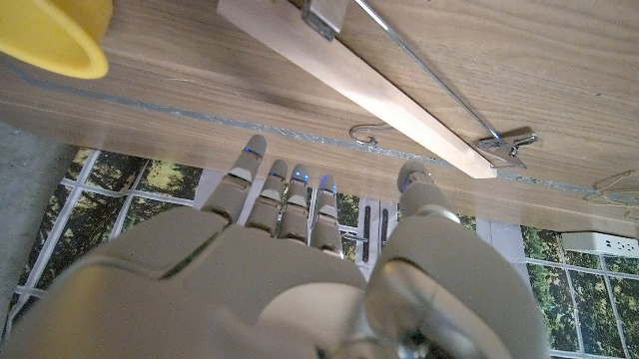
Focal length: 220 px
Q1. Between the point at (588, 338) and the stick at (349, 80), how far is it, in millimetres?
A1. Roughly 894 millimetres in a straight line.

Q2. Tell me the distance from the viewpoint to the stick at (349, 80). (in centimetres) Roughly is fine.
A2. The stick at (349, 80) sits about 17 centimetres away.

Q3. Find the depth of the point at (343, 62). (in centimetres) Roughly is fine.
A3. Its depth is about 16 centimetres.

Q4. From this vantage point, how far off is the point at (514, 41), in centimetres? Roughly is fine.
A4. Depth: 14 centimetres.

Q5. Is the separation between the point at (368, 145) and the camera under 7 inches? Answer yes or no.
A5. no

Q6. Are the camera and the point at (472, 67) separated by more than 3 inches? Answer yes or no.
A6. yes

